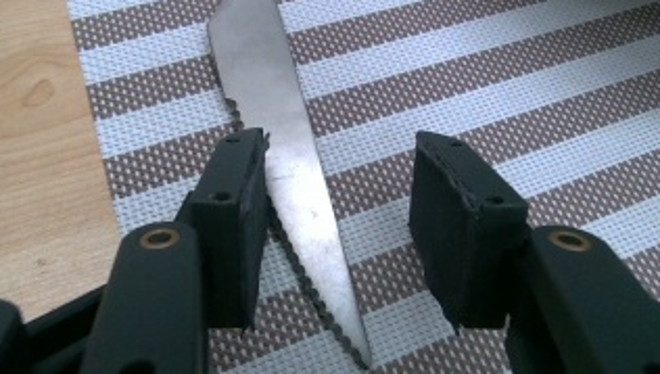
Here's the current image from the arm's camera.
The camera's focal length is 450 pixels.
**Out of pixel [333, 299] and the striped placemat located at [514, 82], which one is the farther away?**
The striped placemat located at [514, 82]

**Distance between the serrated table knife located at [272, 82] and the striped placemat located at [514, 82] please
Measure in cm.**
7.0 cm

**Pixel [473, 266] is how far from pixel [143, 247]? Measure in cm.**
5.2 cm

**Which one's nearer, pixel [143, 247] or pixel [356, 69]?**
Pixel [143, 247]

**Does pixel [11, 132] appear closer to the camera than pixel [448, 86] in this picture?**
Yep

